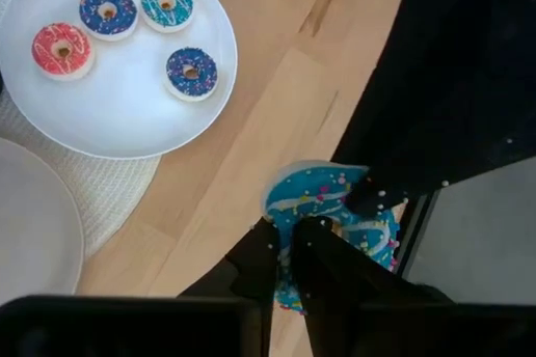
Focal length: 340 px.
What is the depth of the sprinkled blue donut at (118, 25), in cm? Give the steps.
Actual size ≈ 4.8 cm
Edges: (79, 10), (136, 10)
Size in pixels = 136 - 79 = 57 px
Depth = focal length · actual size / size in pixels = 340 · 4.8 / 57 = 28.6 cm
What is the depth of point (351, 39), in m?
0.37
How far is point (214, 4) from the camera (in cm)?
31.5
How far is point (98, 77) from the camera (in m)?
0.30
